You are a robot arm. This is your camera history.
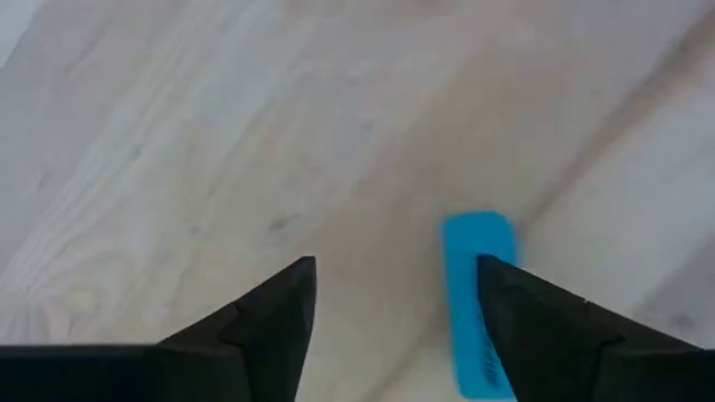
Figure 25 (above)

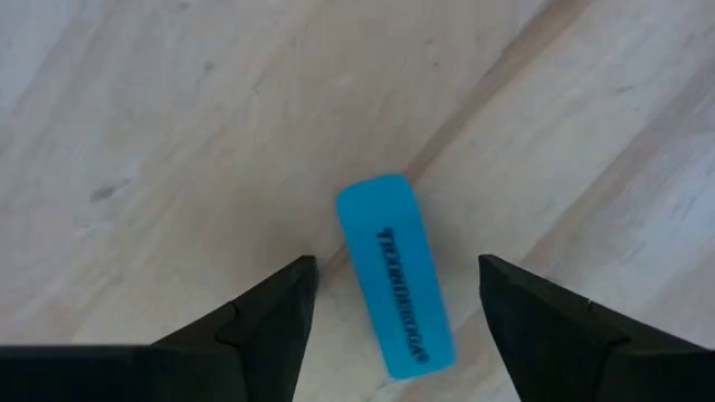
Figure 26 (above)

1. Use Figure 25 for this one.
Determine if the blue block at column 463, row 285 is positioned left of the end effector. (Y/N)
N
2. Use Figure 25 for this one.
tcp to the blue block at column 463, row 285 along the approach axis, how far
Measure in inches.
0.3 inches
